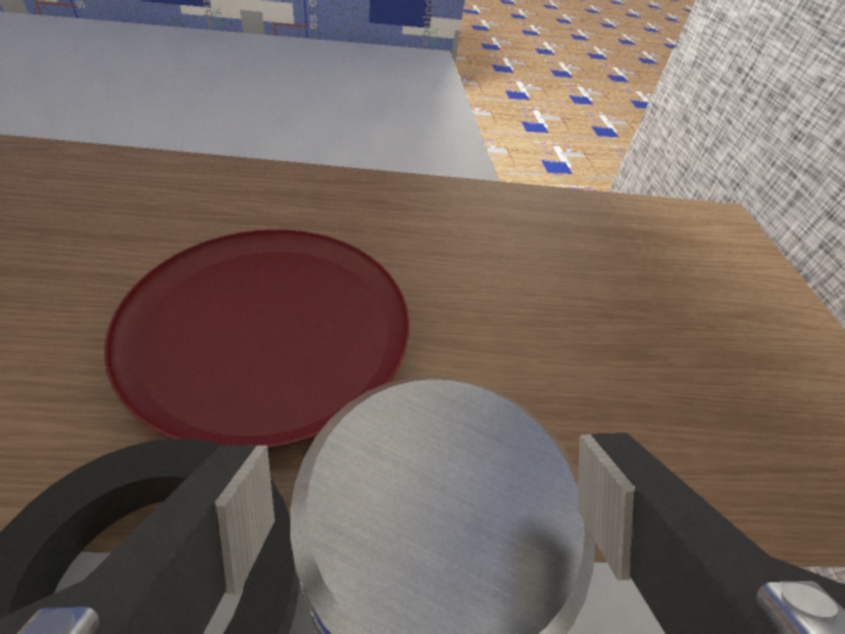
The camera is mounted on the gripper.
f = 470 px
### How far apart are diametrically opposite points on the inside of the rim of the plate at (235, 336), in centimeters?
16

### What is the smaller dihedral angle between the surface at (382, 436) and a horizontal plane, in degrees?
0

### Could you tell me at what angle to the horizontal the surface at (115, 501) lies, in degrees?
90

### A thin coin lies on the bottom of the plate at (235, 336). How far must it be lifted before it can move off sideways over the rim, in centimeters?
1

